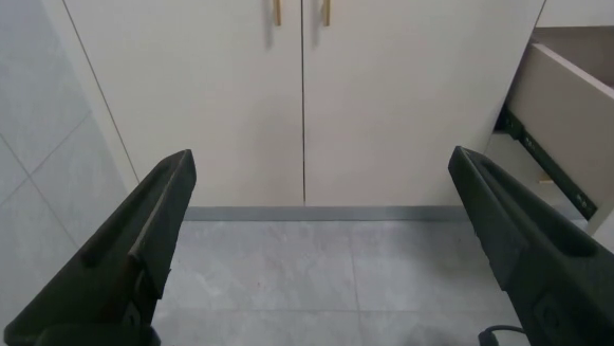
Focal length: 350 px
Say how far the spot at pixel column 489, row 279 is from the open drawer at column 559, row 97. In inches, please. Digits only.
19.0
Please report the distance between the lens and the spot at pixel column 522, row 15. In inches, please. Digits only.
23.5
Between the spot at pixel column 230, row 62 and the spot at pixel column 154, row 86, what's the distance? In inches, please. Digits only.
6.3
Is the open drawer at column 559, row 97 less than 47 inches from the camera?
Yep.
In this picture, how far from the camera is the spot at pixel column 31, row 36? In inches, please. Digits only.
20.8
